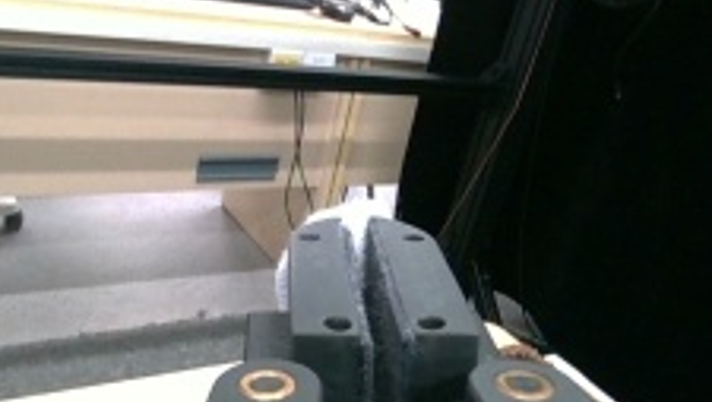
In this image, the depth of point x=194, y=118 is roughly 5.1 ft.
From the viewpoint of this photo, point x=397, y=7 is 6.7 ft away.
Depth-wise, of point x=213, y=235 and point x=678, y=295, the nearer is point x=678, y=295.
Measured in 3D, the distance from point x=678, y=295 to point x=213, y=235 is 4.2 ft.
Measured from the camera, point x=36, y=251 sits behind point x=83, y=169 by 1.1 ft.
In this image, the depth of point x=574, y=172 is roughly 5.4 ft.
